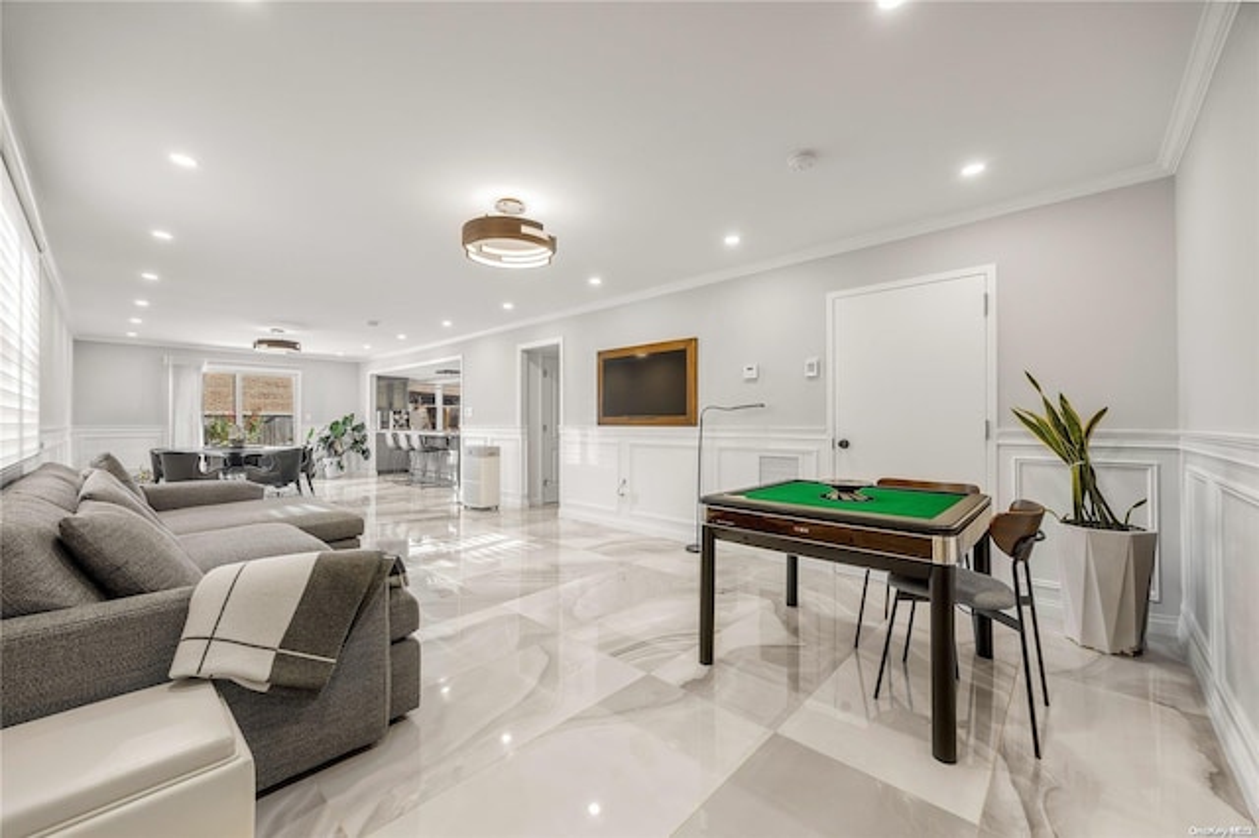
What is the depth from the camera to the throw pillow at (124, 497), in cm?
231.2
